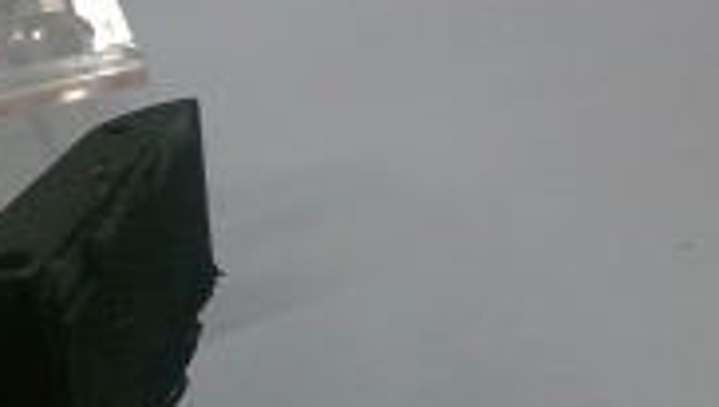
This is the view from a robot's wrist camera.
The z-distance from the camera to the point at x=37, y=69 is 0.168 meters.
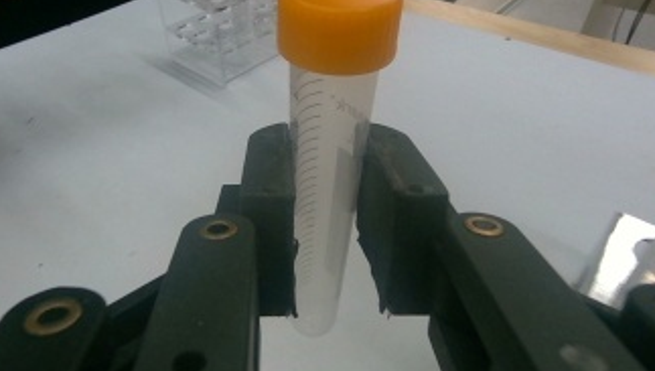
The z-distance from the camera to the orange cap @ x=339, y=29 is 0.064 meters.
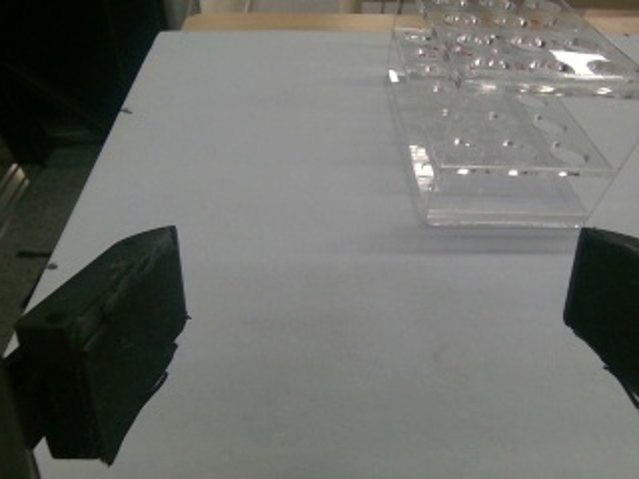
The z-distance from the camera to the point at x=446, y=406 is 0.144 meters.
